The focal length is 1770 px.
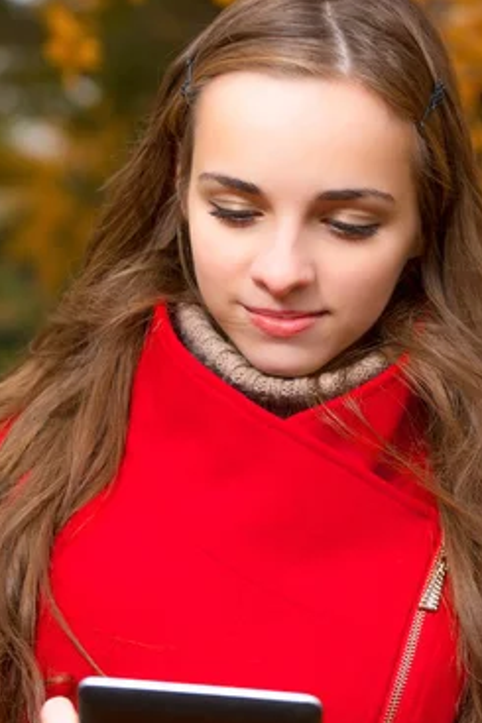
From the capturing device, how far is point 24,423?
6.88 feet

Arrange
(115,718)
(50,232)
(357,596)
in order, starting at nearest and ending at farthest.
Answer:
(115,718), (357,596), (50,232)

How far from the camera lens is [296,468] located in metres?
1.89

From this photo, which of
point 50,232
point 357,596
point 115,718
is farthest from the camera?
point 50,232

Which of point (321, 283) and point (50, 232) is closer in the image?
point (321, 283)

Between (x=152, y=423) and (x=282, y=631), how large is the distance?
0.95ft

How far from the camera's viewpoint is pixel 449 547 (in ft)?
6.28

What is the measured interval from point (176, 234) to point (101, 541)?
421mm

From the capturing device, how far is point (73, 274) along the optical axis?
2.38 metres

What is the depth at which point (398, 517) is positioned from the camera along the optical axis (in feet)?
6.30

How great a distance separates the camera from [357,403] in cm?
191

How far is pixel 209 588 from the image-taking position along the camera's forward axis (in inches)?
73.7

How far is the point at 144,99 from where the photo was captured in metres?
11.9

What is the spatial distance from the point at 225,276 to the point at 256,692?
54 centimetres

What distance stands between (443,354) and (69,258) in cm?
1193

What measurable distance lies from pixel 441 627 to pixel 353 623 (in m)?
0.10

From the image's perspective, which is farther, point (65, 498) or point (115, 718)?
point (65, 498)

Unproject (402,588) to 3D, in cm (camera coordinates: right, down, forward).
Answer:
(17, 24, 189)

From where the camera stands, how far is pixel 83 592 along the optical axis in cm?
191

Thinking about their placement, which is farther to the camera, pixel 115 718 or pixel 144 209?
pixel 144 209

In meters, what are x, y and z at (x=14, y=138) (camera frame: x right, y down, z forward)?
(-2.56, -2.53, 20.26)

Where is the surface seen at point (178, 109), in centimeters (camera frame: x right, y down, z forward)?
(-7, -29, 208)

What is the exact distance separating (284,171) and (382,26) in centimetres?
26
